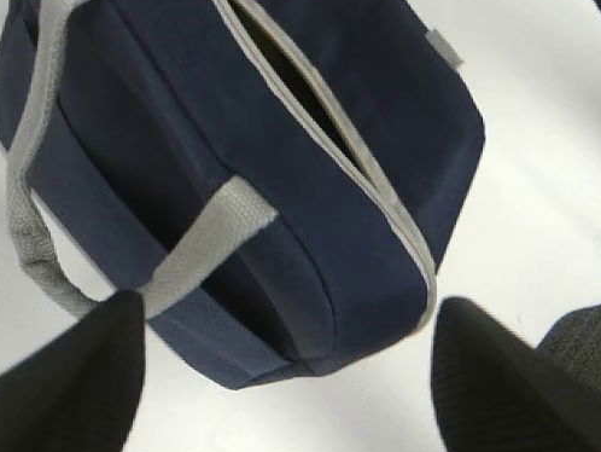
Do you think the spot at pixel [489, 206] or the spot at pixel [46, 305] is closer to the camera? the spot at pixel [46, 305]
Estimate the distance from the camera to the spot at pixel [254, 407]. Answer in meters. 0.39 m
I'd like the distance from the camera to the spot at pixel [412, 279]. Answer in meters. 0.22 m
